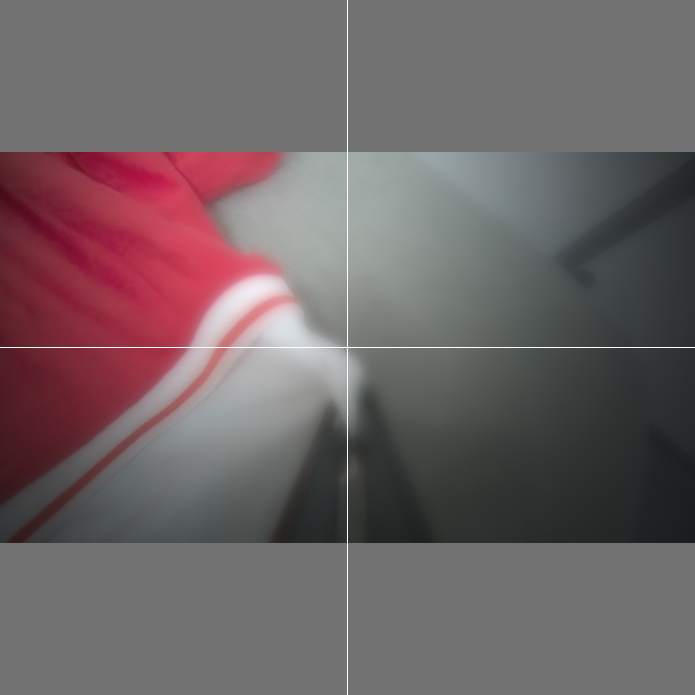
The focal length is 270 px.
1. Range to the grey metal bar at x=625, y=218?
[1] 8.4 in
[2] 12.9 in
[2]
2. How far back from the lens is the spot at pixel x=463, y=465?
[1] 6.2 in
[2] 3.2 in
[1]
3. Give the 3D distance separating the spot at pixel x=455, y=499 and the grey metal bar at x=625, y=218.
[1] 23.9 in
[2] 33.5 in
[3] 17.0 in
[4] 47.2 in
[3]
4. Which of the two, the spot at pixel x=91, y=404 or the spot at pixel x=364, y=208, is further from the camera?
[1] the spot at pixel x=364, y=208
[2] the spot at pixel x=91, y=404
[1]
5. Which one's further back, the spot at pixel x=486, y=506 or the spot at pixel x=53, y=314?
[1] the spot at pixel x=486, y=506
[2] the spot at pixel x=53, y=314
[1]
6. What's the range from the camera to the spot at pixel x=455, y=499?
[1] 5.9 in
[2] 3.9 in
[1]
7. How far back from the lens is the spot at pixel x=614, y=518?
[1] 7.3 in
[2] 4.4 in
[1]
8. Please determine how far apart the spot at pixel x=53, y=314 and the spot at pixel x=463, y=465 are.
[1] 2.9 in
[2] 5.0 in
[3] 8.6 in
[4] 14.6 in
[3]
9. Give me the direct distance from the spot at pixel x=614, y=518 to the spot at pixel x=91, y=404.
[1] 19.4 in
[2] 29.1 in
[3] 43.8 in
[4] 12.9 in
[4]
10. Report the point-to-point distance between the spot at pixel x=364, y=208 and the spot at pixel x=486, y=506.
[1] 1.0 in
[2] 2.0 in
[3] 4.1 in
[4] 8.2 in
[4]
